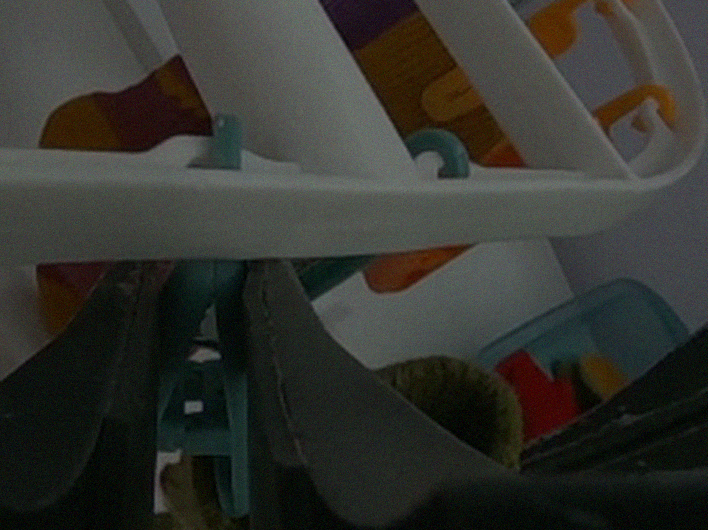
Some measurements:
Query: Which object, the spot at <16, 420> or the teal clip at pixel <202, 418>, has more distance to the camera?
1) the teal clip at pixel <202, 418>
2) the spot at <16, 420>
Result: 1)
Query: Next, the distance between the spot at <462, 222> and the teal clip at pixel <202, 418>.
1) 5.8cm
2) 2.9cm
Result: 1)
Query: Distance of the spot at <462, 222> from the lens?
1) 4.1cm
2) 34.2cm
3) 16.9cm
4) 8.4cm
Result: 3)
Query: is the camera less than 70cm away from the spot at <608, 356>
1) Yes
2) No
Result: 2)
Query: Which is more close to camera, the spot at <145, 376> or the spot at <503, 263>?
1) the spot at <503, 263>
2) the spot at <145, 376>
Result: 2)
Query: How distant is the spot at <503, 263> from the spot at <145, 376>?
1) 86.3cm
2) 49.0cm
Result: 1)
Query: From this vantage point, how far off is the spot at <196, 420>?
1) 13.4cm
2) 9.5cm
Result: 1)
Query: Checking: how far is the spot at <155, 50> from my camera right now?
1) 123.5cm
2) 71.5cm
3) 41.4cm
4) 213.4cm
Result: 2)
